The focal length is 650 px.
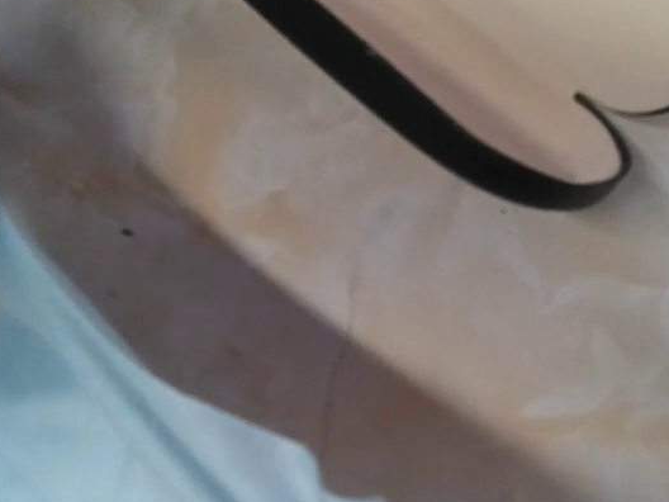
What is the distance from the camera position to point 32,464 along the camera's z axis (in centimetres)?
14.9

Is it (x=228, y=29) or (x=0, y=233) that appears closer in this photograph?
(x=0, y=233)

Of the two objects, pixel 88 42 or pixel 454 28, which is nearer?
pixel 454 28

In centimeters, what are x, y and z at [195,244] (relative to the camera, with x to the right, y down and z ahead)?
(-3.6, -0.2, 16.6)

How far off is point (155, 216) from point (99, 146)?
0.032 meters

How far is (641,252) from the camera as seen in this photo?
0.144 meters

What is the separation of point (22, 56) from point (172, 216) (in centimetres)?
9.2

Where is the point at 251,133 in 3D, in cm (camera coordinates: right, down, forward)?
(-2.3, -3.2, 17.5)

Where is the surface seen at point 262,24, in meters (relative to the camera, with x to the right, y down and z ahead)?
(-0.022, -0.068, 0.188)

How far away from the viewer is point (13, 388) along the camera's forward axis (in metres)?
0.151

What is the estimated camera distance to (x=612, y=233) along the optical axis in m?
0.147

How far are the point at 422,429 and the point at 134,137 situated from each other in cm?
11.4

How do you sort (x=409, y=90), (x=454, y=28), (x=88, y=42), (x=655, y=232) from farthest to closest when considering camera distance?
(x=88, y=42)
(x=454, y=28)
(x=655, y=232)
(x=409, y=90)

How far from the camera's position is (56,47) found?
0.202 metres

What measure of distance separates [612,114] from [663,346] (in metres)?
0.061

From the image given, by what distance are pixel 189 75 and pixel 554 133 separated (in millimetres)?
105

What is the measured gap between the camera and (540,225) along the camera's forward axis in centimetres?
15.1

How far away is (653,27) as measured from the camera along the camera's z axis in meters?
0.146

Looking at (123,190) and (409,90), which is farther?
(123,190)

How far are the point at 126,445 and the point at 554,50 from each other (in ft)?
0.484

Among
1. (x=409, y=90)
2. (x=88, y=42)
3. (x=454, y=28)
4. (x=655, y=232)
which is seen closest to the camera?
(x=409, y=90)

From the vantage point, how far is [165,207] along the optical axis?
171 millimetres

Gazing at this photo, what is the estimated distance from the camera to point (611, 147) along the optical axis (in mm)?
153
